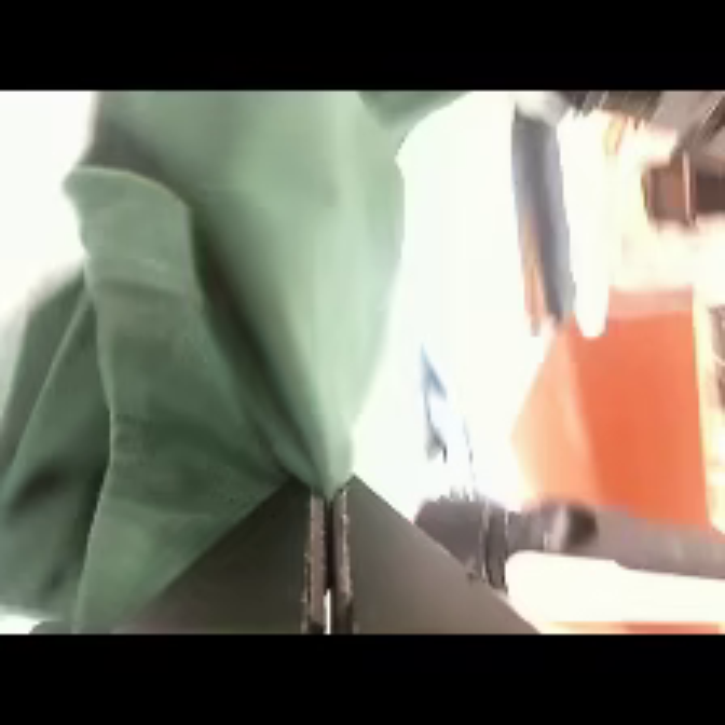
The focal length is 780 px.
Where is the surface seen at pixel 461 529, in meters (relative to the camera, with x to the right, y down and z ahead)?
(0.106, 0.133, 0.670)

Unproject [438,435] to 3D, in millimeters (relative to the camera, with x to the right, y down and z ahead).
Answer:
(104, 62, 805)

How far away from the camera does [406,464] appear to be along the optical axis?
2.438 feet

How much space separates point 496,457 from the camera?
2.909ft

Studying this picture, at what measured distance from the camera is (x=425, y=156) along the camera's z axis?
79.9cm

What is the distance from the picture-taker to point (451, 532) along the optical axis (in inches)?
26.43

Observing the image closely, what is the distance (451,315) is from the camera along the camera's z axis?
2.734 ft

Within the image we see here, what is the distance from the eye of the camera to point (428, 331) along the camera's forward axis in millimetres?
798

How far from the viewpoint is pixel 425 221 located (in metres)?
0.80

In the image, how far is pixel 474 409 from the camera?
0.85 meters

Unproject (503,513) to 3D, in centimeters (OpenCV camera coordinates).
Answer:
(14.3, 11.9, 67.3)

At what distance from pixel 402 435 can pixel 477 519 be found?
0.11 metres

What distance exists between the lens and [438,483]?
0.80m
